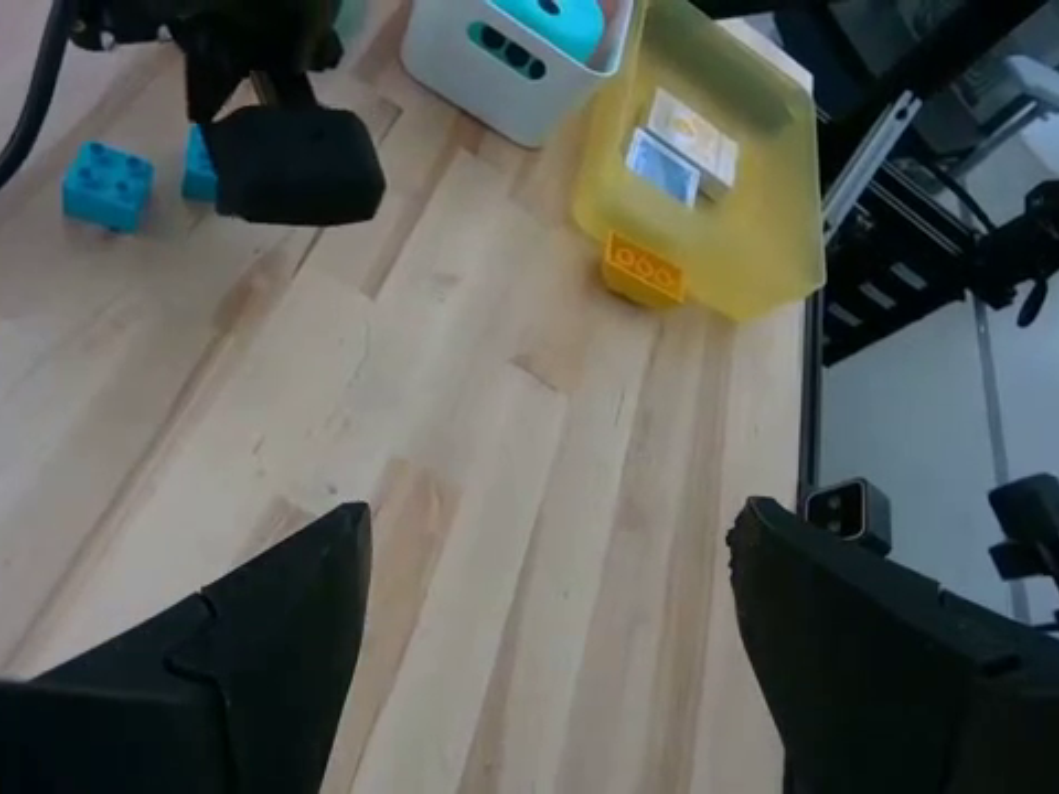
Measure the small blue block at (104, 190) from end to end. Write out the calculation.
Real size: about 3.7 cm
Endpoints: (95, 222), (117, 151)
Size in pixels = sqrt((117 - 95)^2 + (222 - 151)^2) = 74 px
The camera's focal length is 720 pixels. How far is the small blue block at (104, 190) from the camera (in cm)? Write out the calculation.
Distance = focal length * real size / size in pixels = 720 * 3.7 / 74 = 36.0 cm
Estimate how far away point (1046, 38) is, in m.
1.652
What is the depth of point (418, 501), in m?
0.363
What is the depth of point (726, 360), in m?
0.528
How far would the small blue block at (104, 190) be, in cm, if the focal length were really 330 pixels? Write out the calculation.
Distance = focal length * real size / size in pixels = 330 * 3.7 / 74 = 16.5 cm
